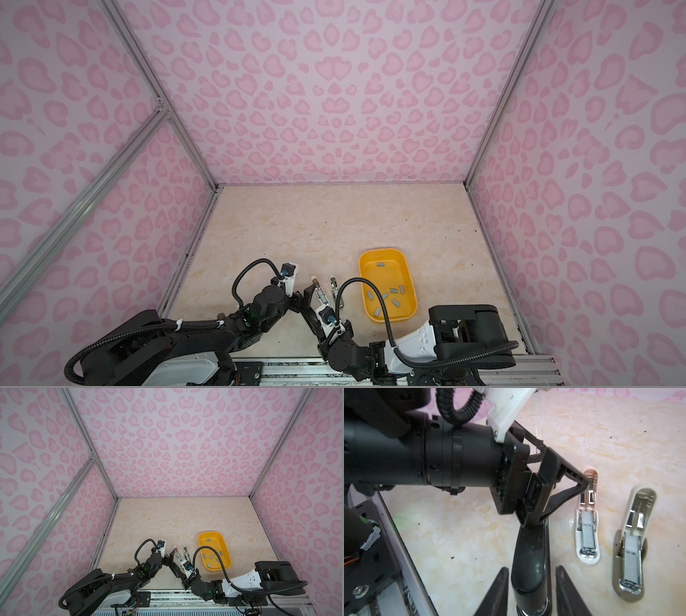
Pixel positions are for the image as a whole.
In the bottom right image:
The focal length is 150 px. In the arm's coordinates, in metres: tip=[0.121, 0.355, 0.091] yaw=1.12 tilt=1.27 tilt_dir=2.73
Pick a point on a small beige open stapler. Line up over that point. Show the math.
Small beige open stapler: pixel (631, 552)
Where the gripper would land: (541, 605)
Error right in the image ≈ 0.102 m
Error up in the image ≈ 0.038 m
Image right, in the arm's axes = (cos(yaw), sin(yaw)) = (cos(1.12), sin(1.12)) = (0.436, 0.900)
Image up, in the arm's axes = (-sin(yaw), cos(yaw)) = (-0.900, 0.436)
Move = error right · image right + error up · image up = 0.102 · (0.436, 0.900) + 0.038 · (-0.900, 0.436) = (0.010, 0.108) m
Target = tip + move = (0.121, 0.355) + (0.010, 0.108) = (0.131, 0.463) m
Distance to move = √(0.010² + 0.108²) = 0.108 m
Lined up already (within 0.02 m)? 0.108 ≥ 0.02, so no
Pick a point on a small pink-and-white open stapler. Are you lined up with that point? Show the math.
Small pink-and-white open stapler: pixel (587, 526)
Where the gripper would land: (541, 605)
Error right in the image ≈ 0.064 m
Error up in the image ≈ 0.071 m
Image right, in the arm's axes = (cos(yaw), sin(yaw)) = (cos(1.12), sin(1.12)) = (0.436, 0.900)
Image up, in the arm's axes = (-sin(yaw), cos(yaw)) = (-0.900, 0.436)
Move = error right · image right + error up · image up = 0.064 · (0.436, 0.900) + 0.071 · (-0.900, 0.436) = (-0.036, 0.089) m
Target = tip + move = (0.121, 0.355) + (-0.036, 0.089) = (0.085, 0.444) m
Distance to move = √((-0.036)² + 0.089²) = 0.096 m
Lined up (within 0.02 m)? 0.096 ≥ 0.02, so no
